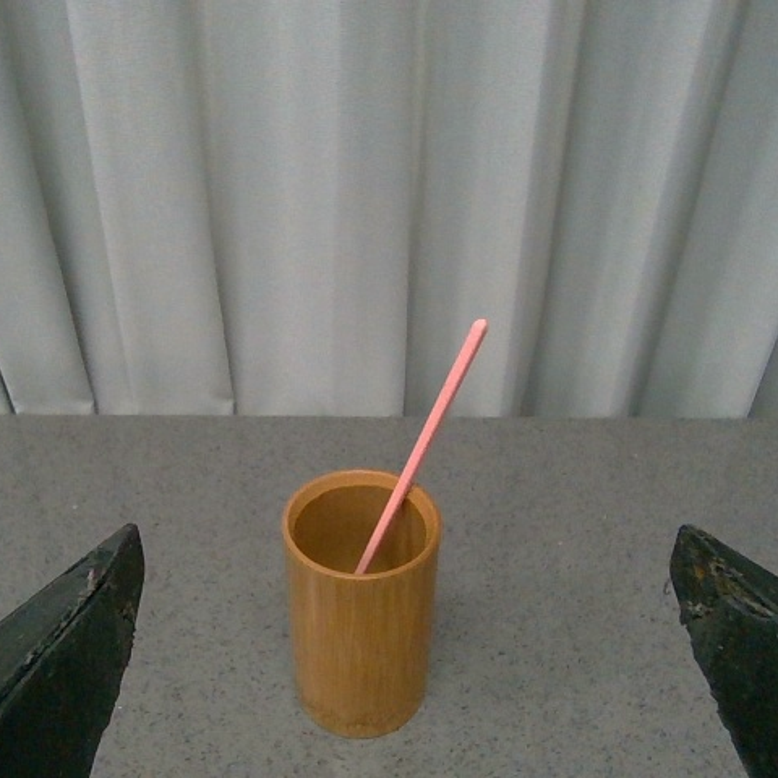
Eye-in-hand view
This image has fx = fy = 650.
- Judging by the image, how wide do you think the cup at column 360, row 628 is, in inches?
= 2.8
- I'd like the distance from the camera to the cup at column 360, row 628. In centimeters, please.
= 30.9
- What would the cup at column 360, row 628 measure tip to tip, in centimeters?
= 14.6
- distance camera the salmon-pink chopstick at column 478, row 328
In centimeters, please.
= 32.6
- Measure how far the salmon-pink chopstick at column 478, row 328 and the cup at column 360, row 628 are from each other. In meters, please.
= 0.159
